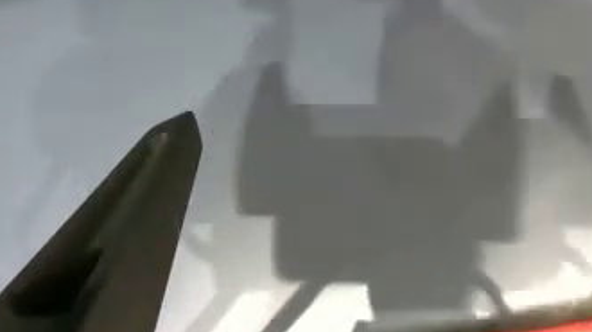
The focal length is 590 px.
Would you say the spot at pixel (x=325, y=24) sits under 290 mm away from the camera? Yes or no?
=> Yes
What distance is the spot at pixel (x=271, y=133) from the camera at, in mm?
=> 202 mm
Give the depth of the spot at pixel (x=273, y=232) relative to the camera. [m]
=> 0.199 m
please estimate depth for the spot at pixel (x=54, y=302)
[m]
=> 0.091 m
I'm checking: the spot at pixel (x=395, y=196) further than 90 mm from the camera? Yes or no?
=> Yes
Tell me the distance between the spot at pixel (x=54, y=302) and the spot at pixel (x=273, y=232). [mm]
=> 112 mm
